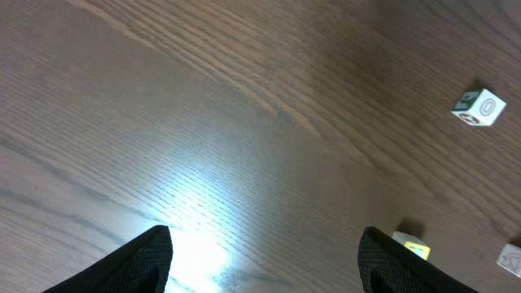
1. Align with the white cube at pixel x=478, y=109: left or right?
Right.
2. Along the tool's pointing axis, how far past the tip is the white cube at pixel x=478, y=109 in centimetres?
20.7 cm.
